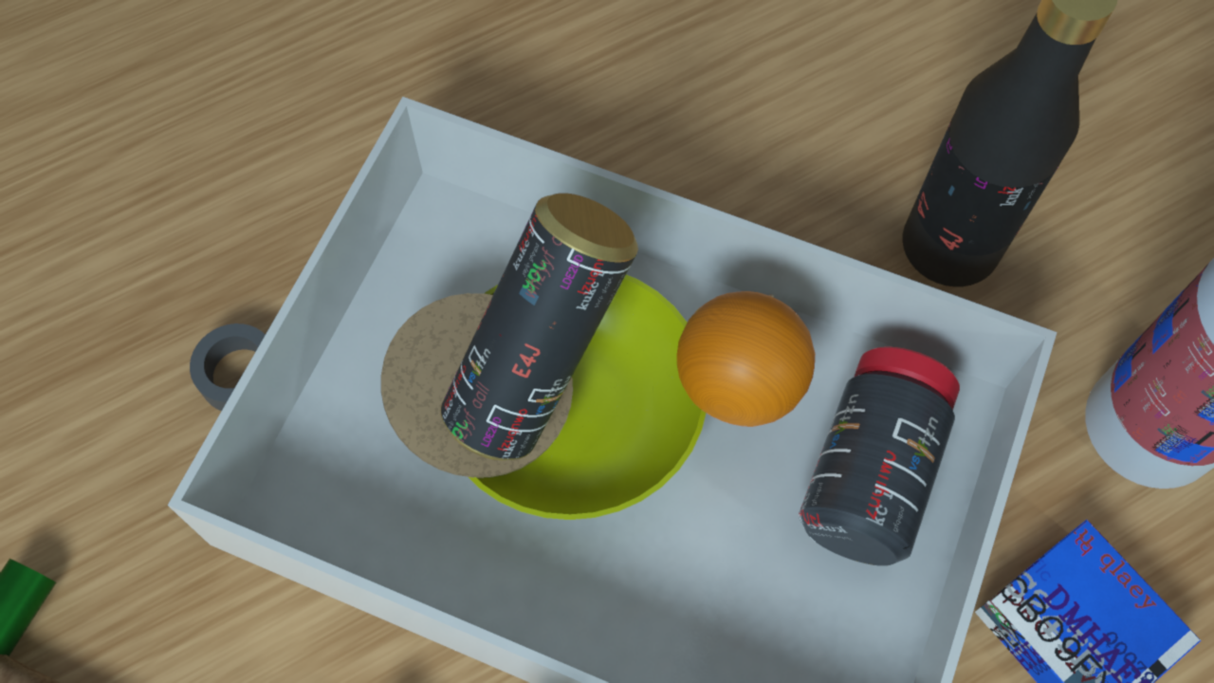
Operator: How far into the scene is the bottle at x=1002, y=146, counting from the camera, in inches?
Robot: 24.9 inches
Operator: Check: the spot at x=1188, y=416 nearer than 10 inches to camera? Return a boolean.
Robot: false
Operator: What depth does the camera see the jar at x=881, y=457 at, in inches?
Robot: 25.7 inches
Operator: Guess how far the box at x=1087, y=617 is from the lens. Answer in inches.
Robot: 25.8 inches
